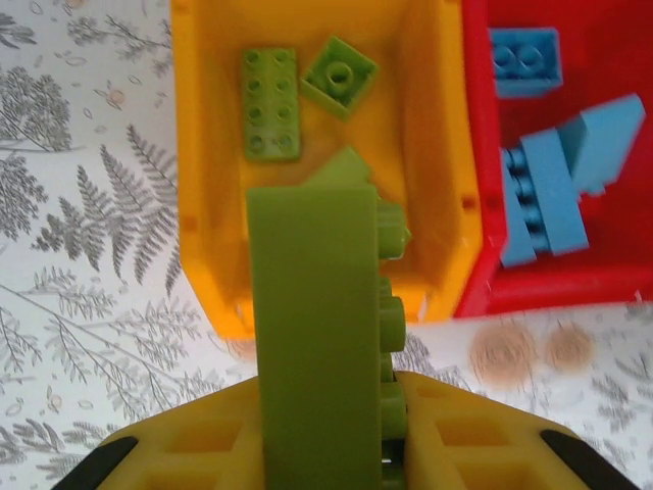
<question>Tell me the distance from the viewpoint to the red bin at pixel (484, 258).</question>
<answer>169 mm from the camera.</answer>
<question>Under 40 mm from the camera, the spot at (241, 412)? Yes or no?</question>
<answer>no</answer>
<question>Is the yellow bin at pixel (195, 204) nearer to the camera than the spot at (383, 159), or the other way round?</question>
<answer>The yellow bin at pixel (195, 204), by the look of it.</answer>
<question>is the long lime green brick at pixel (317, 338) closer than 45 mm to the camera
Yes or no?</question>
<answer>no</answer>
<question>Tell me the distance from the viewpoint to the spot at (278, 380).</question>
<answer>Approximately 60 mm.</answer>
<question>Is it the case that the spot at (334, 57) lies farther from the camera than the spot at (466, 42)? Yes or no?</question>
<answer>yes</answer>
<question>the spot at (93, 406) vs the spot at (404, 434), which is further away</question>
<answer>The spot at (93, 406), by depth.</answer>
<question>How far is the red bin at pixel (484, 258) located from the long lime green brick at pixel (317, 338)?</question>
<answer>About 129 mm, straight-line.</answer>
